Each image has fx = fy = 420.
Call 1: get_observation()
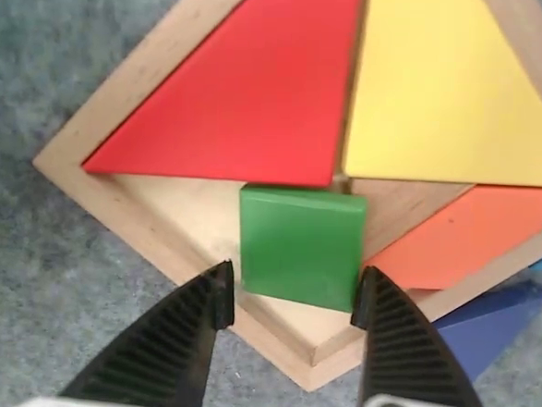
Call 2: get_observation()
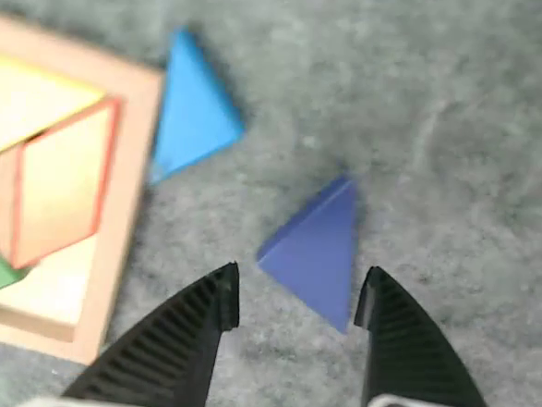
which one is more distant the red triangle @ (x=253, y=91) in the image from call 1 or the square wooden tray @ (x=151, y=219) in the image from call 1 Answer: square wooden tray
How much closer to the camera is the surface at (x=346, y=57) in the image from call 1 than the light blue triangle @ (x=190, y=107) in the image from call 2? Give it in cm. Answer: 2.1
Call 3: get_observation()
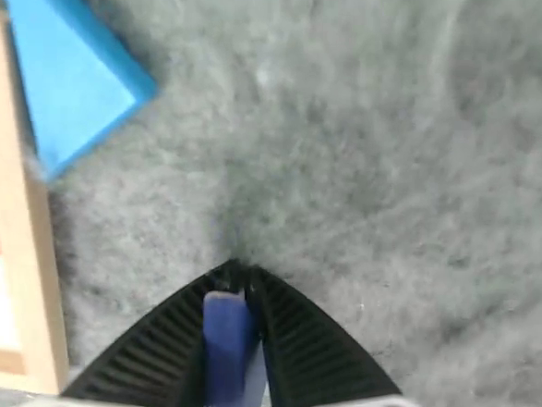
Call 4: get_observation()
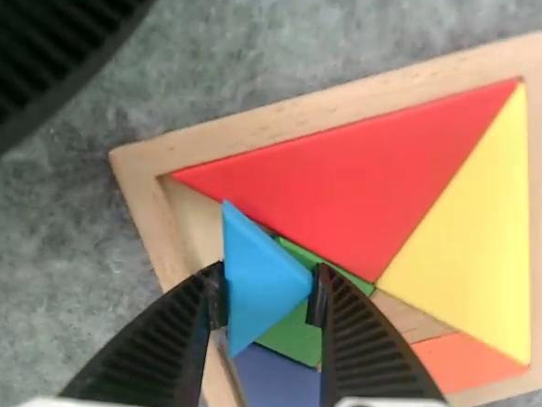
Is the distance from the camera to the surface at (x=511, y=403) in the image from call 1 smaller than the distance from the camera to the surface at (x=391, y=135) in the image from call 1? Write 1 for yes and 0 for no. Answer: 0
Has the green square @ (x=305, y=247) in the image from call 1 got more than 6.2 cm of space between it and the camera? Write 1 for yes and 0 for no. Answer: 1
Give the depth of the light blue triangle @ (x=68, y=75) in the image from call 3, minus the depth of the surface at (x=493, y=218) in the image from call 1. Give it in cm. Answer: -4.2
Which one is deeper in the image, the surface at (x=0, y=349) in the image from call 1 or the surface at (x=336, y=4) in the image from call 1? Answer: surface at (x=0, y=349) in the image from call 1
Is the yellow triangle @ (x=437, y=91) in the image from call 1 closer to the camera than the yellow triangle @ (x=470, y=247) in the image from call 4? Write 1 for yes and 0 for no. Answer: 1
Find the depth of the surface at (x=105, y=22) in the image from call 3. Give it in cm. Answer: 8.2
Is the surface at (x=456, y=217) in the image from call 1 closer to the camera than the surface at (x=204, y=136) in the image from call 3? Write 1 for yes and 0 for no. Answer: 0
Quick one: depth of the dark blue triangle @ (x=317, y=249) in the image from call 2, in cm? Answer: 13.5
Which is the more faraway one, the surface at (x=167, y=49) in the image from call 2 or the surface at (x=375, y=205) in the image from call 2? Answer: surface at (x=375, y=205) in the image from call 2
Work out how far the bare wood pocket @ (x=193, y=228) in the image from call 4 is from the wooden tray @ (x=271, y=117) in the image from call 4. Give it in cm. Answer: 4.3
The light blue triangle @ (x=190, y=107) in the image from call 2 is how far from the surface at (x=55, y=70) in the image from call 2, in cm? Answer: 3.8
